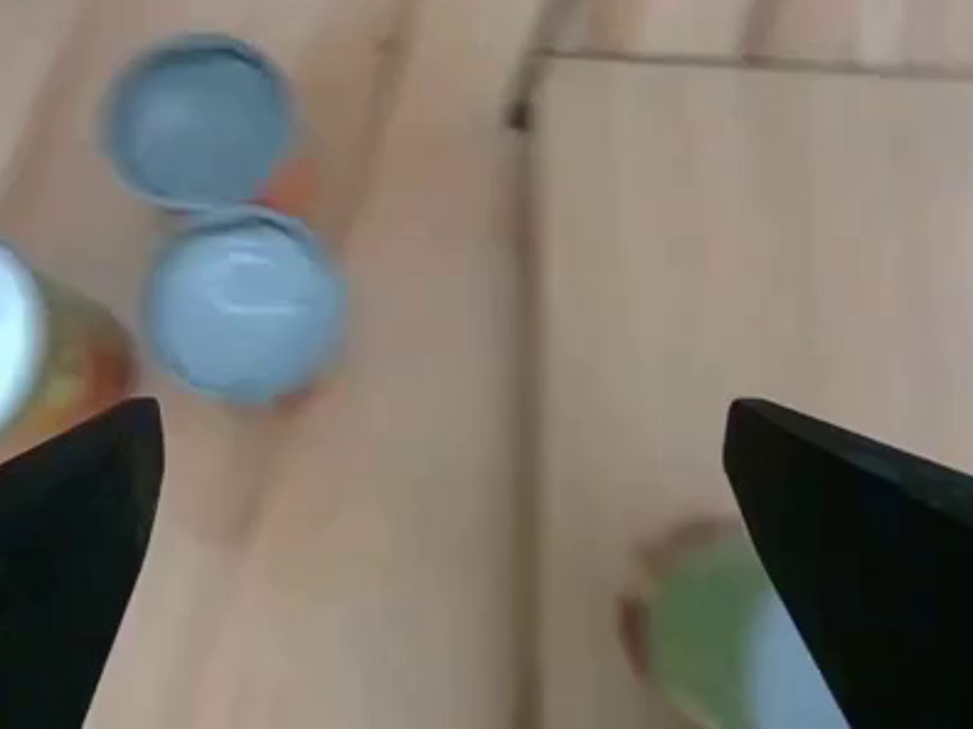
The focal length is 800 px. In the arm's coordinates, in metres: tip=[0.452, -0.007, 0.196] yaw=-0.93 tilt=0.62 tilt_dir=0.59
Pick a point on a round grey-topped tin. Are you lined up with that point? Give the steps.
Round grey-topped tin: pixel (242, 309)
Going straight down, the gripper lands at: (389, 478)
Gap right in the image ≈ -0.051 m
Gap up in the image ≈ 0.053 m
Image right, in the arm's axes = (cos(yaw), sin(yaw)) = (cos(-0.93), sin(-0.93)) = (0.598, -0.802)
Image up, in the arm's axes = (-sin(yaw), cos(yaw)) = (0.802, 0.598)
Move = gap right × image right + gap up × image up = -0.051 × (0.598, -0.802) + 0.053 × (0.802, 0.598) = (0.012, 0.073) m
Target = tip + move = (0.452, -0.007) + (0.012, 0.073) = (0.464, 0.066) m
Distance to move = √(0.012² + 0.073²) = 0.074 m
Lined up (within 0.02 m)? 0.074 ≥ 0.02, so no
